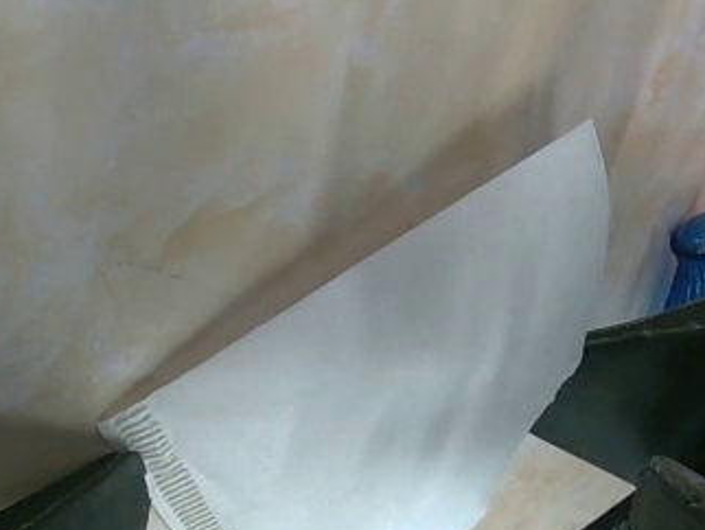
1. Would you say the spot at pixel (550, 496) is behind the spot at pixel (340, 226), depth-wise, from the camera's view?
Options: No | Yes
Yes
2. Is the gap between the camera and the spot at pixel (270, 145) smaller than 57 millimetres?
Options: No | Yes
No
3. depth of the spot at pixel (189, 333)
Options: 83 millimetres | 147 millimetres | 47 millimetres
147 millimetres
